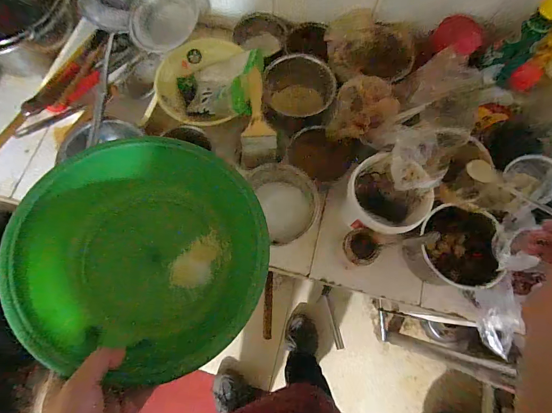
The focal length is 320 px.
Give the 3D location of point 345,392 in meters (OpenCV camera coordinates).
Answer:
(0.239, 0.636, 1.110)

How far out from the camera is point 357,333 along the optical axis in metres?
1.18

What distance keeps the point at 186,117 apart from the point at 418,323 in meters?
1.06

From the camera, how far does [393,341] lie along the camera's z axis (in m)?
1.17

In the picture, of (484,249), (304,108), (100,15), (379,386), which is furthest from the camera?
(379,386)

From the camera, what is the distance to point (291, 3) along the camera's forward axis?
25.22 inches

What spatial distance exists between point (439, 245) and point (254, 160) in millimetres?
358

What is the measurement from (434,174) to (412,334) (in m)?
0.87

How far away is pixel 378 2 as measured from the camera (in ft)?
1.95

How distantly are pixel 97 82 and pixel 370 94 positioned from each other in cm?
53.9

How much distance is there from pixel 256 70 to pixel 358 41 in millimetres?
202

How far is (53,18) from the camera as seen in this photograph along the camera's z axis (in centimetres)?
63.8

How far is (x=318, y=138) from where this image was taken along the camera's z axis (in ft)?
1.95

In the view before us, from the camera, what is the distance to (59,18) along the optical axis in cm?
63.9

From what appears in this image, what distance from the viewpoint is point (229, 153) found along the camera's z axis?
0.58m

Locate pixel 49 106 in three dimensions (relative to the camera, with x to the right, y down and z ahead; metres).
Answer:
(-0.437, -0.193, 0.595)

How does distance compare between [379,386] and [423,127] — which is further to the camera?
[379,386]

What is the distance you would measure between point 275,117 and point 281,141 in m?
0.05

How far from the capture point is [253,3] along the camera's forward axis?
25.41 inches

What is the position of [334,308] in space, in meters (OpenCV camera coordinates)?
(0.220, 0.380, 1.198)

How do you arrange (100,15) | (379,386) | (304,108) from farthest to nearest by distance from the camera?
(379,386), (100,15), (304,108)

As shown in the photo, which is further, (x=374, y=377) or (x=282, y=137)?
(x=374, y=377)

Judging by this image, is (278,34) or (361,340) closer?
(278,34)
